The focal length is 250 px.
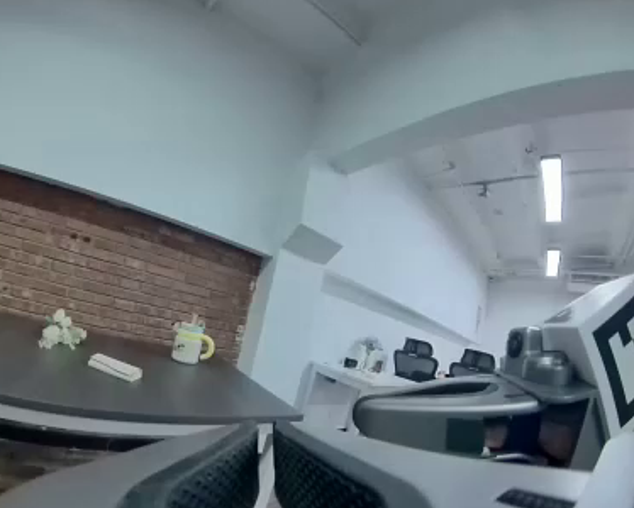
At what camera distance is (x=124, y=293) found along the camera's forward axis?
1091 millimetres

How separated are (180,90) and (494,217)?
410.3 cm

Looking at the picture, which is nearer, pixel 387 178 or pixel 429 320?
pixel 387 178

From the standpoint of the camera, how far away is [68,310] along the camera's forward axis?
87.7 centimetres

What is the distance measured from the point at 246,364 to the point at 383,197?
6.738 ft

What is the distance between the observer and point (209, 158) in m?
1.374

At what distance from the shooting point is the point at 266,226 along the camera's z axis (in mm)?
1617

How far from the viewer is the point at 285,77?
1849 mm

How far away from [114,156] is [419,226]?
3041 millimetres

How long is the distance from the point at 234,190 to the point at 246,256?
43.0 cm

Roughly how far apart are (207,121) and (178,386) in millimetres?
1445

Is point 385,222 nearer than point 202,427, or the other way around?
point 202,427

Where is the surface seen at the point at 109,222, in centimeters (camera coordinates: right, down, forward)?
(-105.8, -20.8, 107.2)

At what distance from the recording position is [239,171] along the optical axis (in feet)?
4.956

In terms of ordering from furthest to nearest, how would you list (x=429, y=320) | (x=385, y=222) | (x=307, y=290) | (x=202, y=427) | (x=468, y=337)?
(x=468, y=337)
(x=429, y=320)
(x=385, y=222)
(x=307, y=290)
(x=202, y=427)

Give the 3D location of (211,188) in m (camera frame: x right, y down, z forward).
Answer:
(-0.583, -0.387, 1.371)

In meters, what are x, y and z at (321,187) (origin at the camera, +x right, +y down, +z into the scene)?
(0.033, -0.428, 1.664)

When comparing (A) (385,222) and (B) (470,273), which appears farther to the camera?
(B) (470,273)

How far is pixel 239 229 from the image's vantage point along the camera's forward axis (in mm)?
1478

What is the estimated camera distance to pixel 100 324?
0.982 metres

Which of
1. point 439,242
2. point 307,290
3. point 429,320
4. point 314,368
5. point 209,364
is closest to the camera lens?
point 209,364

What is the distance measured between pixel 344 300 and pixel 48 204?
7.309ft

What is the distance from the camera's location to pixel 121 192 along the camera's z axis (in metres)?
1.030
